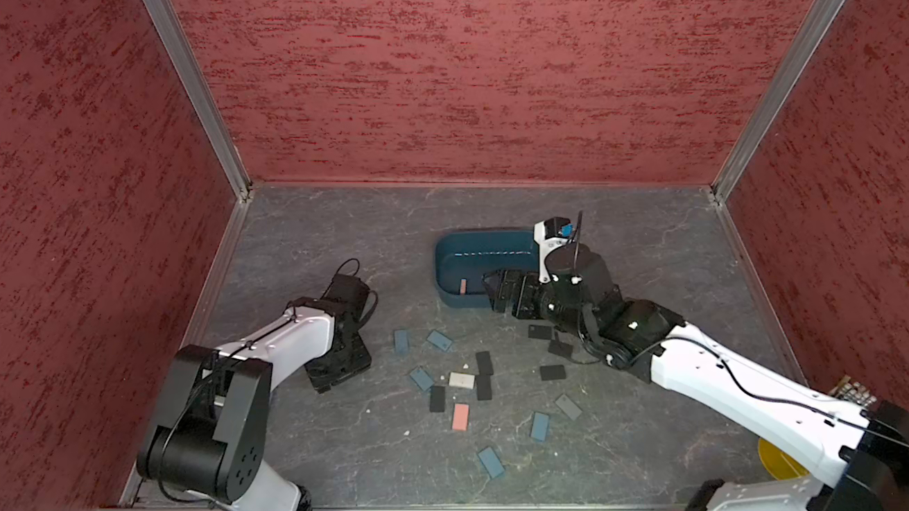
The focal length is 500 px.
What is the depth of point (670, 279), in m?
1.068
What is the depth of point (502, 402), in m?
0.898
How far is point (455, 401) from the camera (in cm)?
89.6
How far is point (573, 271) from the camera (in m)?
0.576
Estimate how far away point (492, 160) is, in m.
1.200
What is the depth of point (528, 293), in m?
0.694
